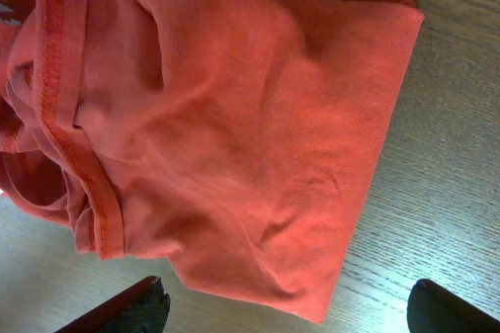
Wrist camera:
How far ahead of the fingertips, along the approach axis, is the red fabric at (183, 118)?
Roughly 89 mm ahead of the tips.
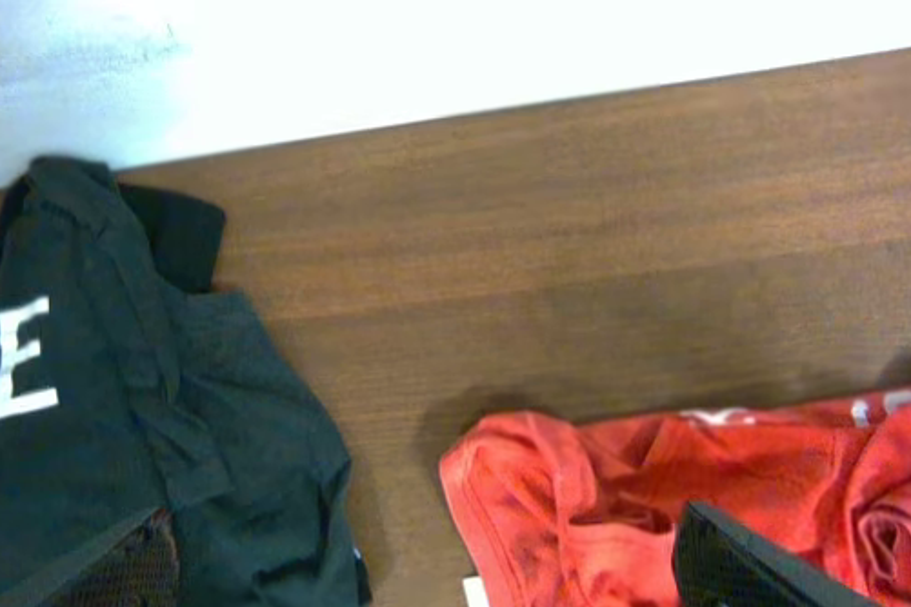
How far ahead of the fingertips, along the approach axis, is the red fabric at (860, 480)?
Roughly 206 mm ahead of the tips.
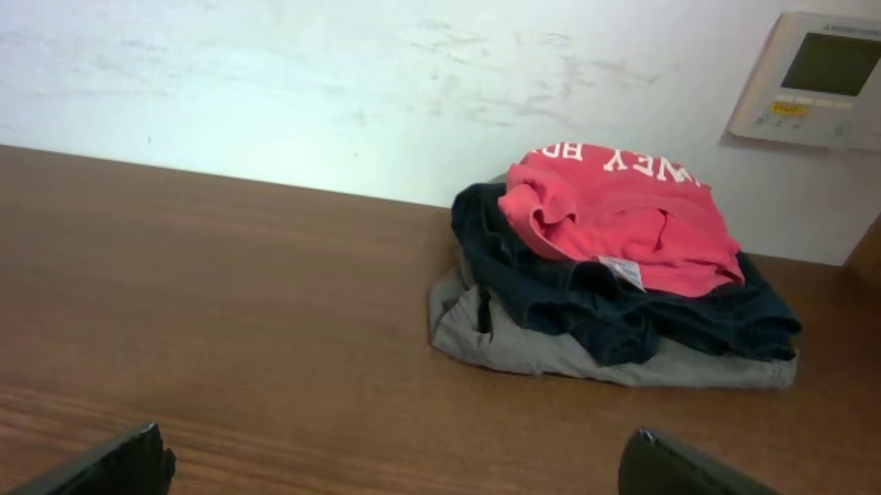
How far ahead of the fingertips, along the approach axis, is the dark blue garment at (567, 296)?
Roughly 236 mm ahead of the tips.
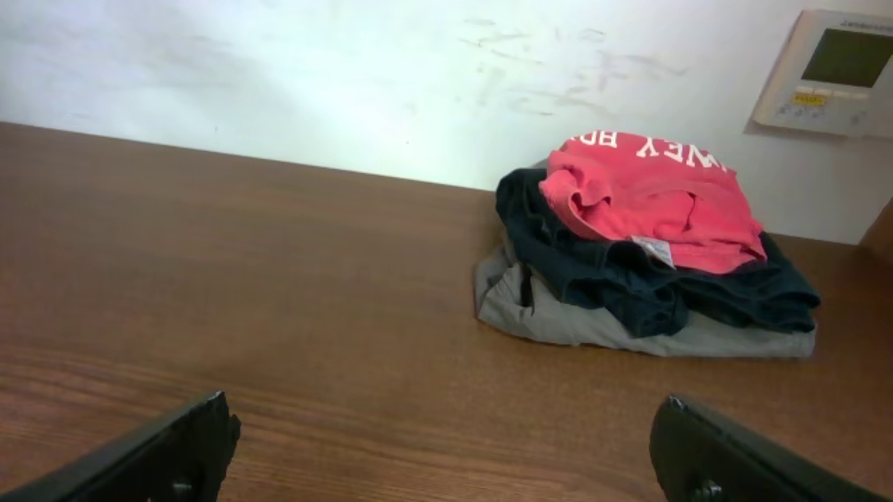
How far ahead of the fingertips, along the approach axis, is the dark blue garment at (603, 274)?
Roughly 235 mm ahead of the tips.
